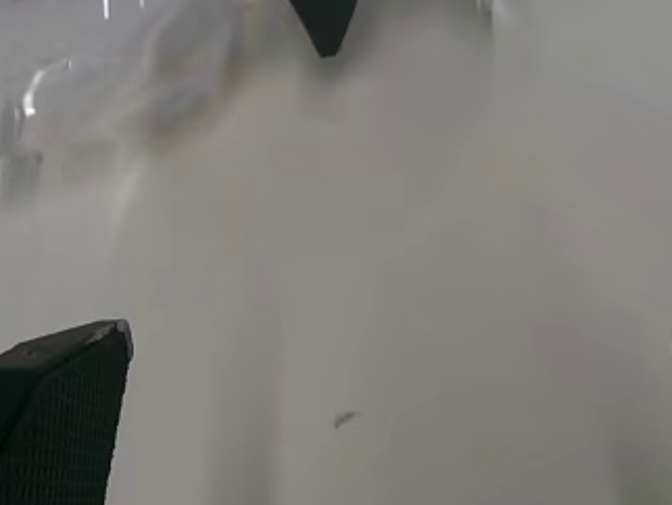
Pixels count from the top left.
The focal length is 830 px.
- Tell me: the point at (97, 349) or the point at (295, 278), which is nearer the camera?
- the point at (97, 349)
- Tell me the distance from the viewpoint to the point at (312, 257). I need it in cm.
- about 21.7 centimetres
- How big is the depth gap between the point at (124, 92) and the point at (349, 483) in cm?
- about 9.2 centimetres
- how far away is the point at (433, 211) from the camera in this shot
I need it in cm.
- about 21.1 centimetres
